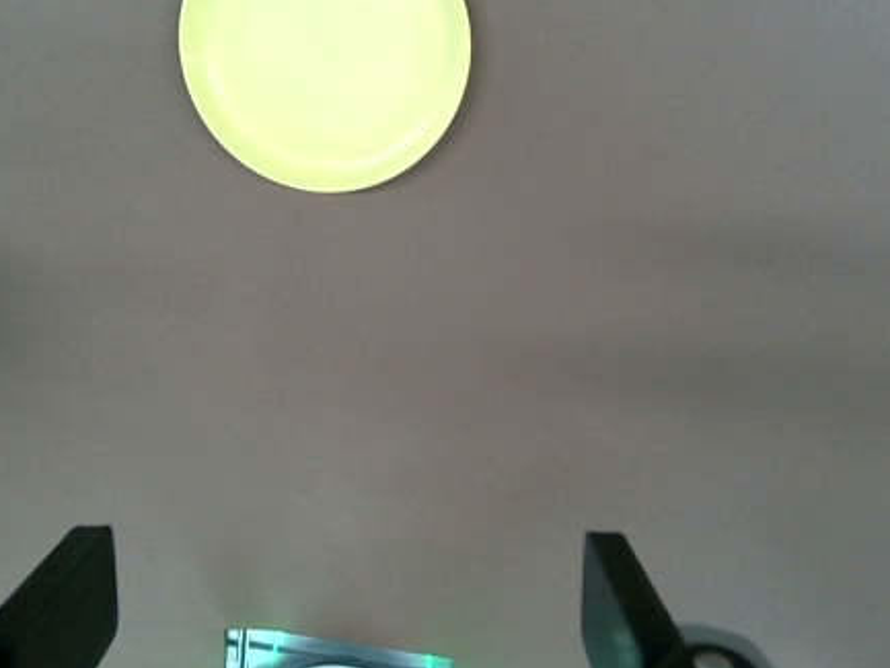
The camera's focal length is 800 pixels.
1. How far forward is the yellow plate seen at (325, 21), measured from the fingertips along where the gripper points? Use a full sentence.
Along the gripper's pointing direction, the yellow plate seen at (325, 21) lies ahead of the fingertips by 0.37 metres.
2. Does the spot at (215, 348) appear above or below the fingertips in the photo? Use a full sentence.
The spot at (215, 348) appears above the fingertips in the photo.
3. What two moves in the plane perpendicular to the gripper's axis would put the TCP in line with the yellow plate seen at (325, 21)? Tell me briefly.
Shift 0.04 metres left and 0.17 metres up.
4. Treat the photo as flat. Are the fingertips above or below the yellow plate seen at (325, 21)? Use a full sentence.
The fingertips appear below the yellow plate seen at (325, 21) in the photo.
